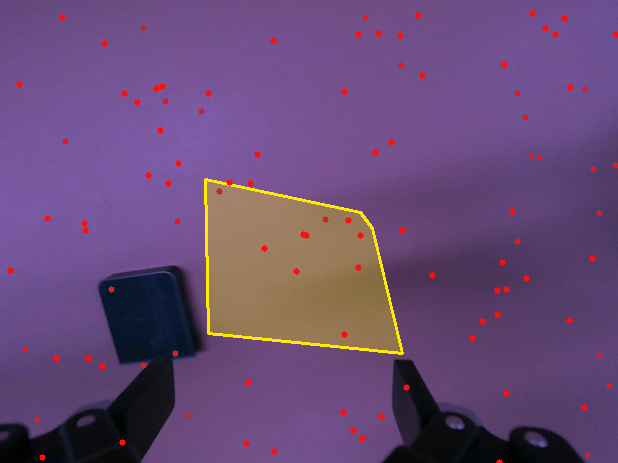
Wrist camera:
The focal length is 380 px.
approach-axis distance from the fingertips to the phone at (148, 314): 7 inches
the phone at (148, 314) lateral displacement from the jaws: 5 inches left
